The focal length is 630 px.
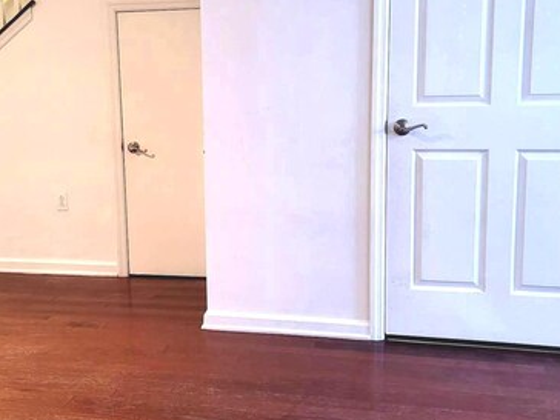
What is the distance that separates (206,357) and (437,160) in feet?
4.43

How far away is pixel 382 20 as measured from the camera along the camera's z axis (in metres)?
2.78

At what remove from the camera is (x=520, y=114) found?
2.75m

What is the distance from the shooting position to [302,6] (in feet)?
9.26

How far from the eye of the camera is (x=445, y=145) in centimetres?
284

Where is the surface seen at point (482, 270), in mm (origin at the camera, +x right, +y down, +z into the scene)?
(889, 263, 2920)

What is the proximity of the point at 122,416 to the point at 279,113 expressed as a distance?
4.83 ft

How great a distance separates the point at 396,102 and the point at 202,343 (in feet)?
4.70

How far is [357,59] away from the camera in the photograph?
2829 mm

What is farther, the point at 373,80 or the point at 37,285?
the point at 37,285

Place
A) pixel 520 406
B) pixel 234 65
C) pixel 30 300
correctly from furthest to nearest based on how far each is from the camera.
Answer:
pixel 30 300 > pixel 234 65 > pixel 520 406

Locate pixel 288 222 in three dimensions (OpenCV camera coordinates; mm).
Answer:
(36, 56, 3026)

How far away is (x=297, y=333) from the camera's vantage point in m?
3.12

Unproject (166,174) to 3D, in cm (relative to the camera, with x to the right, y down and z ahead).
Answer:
(-73, -23, 401)

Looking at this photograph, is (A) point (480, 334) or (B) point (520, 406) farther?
(A) point (480, 334)

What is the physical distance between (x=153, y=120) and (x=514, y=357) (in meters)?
2.43

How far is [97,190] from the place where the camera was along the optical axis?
407 cm

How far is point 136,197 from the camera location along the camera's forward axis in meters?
4.06

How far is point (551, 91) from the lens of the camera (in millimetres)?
2725

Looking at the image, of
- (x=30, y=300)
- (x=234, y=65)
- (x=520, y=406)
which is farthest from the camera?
(x=30, y=300)

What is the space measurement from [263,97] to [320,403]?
1361 mm

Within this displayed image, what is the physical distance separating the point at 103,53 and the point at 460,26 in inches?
87.6

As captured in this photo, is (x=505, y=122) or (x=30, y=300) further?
(x=30, y=300)
